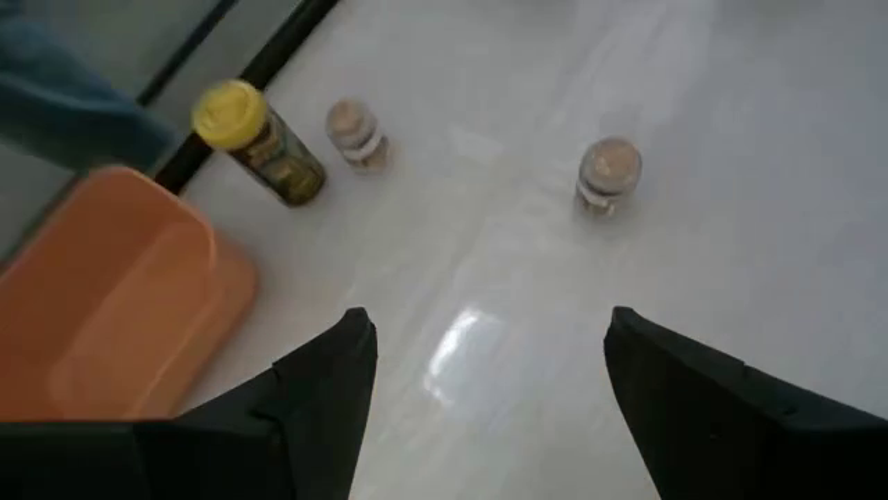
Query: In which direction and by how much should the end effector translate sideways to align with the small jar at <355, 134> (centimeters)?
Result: 8.3 to the left
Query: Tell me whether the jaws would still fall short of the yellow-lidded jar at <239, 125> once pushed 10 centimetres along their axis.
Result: yep
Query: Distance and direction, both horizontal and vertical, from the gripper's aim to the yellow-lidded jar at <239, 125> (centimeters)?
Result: 15.2 to the left and 3.4 up
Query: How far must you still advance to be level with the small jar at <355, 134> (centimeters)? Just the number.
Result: 26.2
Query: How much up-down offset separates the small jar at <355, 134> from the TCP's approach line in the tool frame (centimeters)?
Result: 2.4 up
